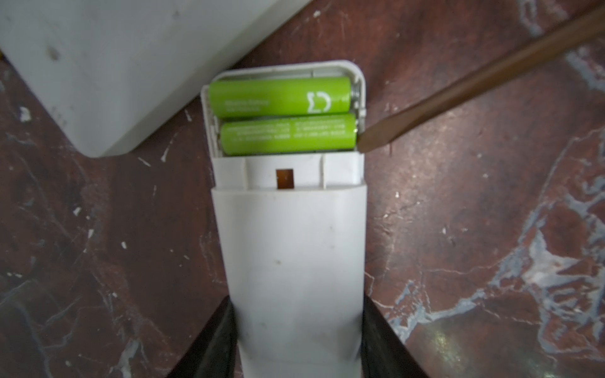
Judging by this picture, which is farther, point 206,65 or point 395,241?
point 395,241

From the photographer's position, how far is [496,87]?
7.0cm

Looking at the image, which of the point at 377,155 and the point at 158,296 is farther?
the point at 158,296

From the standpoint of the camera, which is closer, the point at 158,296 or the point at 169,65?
the point at 169,65

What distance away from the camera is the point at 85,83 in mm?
67

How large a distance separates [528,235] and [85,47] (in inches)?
6.44

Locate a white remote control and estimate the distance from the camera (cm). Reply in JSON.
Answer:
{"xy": [287, 245], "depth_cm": 7.3}

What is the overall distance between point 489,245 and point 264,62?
0.108 metres

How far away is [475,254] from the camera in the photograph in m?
0.085

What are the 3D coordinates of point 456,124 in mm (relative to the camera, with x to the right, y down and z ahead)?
(54, -21, 74)

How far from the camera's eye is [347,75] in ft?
0.226

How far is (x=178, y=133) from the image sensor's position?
8.5cm

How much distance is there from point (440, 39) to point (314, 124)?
0.049 m

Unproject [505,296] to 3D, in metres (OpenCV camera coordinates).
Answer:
(0.086, 0.043, 0.089)

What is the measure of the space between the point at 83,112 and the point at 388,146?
0.105m

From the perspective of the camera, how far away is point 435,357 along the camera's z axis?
0.329 ft

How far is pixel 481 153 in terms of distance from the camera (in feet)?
0.247

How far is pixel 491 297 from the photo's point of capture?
89mm
